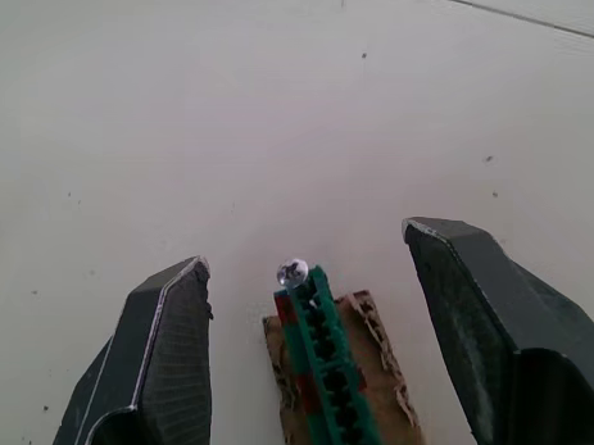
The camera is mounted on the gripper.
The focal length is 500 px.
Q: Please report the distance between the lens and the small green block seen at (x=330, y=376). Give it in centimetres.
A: 10.7
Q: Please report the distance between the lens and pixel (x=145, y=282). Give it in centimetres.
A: 8.3
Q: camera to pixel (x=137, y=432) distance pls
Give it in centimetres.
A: 6.2
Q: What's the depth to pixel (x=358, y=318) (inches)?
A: 4.5
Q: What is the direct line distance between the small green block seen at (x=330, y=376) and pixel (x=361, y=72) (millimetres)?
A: 106
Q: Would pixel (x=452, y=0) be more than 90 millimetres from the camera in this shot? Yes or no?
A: yes
